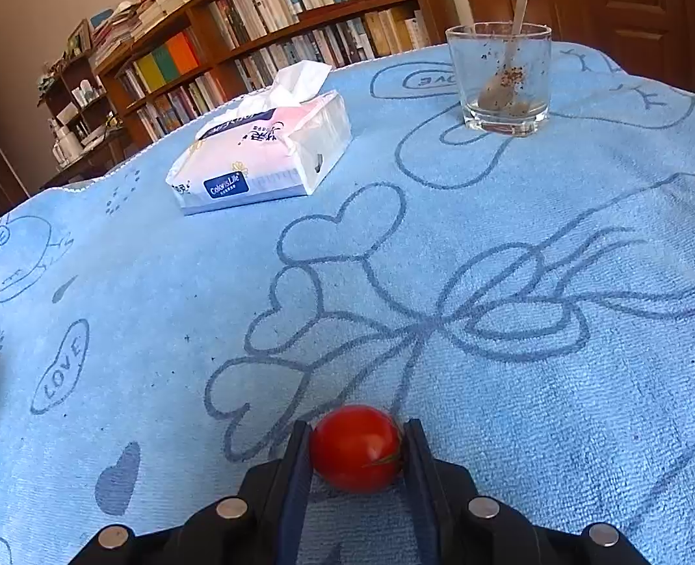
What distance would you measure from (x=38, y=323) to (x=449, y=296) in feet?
1.172

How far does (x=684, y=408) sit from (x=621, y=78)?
300 millimetres

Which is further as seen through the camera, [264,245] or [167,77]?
[167,77]

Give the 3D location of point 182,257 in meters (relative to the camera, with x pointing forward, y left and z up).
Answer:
(0.263, 0.115, 0.020)

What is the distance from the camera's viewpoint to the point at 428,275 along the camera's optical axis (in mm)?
173

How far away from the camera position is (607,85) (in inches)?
10.03

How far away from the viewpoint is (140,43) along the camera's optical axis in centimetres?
131.6

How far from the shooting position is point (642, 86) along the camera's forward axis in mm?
228

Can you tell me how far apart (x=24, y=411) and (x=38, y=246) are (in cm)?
29.4

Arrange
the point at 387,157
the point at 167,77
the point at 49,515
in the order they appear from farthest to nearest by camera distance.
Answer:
the point at 167,77 > the point at 387,157 > the point at 49,515

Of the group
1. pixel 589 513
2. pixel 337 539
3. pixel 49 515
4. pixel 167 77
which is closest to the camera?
pixel 589 513

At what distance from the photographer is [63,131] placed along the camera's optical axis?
1977 millimetres

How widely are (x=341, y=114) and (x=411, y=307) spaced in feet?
0.615

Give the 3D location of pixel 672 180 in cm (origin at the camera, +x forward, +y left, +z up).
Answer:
(16.0, -17.5, 6.3)

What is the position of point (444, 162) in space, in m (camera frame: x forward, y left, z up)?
(0.235, -0.059, 0.075)

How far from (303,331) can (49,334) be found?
0.824ft

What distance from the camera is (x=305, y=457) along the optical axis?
99mm

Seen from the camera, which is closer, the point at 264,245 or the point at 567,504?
the point at 567,504

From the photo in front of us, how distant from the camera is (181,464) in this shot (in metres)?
0.143

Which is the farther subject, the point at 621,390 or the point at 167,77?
the point at 167,77

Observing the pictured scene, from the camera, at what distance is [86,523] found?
132mm

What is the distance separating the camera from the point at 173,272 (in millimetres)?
252

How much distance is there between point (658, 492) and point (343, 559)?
9.9 centimetres
